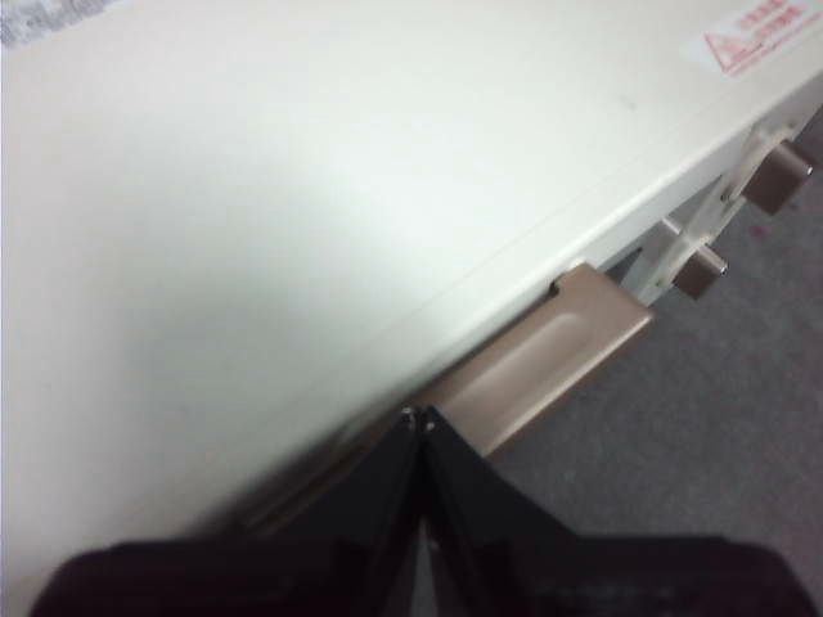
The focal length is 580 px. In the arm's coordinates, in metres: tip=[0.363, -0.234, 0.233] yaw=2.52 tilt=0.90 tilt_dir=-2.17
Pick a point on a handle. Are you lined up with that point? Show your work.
Handle: pixel (548, 360)
Spot straight below the gripper: (427, 469)
Error right in the picture ≈ 0.034 m
Error up in the picture ≈ 0.034 m
Picture right, in the arm's axes = (cos(yaw), sin(yaw)) = (cos(2.52), sin(2.52)) = (-0.813, 0.582)
Picture up, in the arm's axes = (-sin(yaw), cos(yaw)) = (-0.582, -0.813)
Move = error right × picture right + error up × picture up = 0.034 × (-0.813, 0.582) + 0.034 × (-0.582, -0.813) = (-0.047, -0.008) m
New position = tip + move = (0.363, -0.234) + (-0.047, -0.008) = (0.316, -0.242) m
Distance to move = √((-0.047)² + (-0.008)²) = 0.048 m
Lined up (within 0.02 m)? 0.048 ≥ 0.02, so no
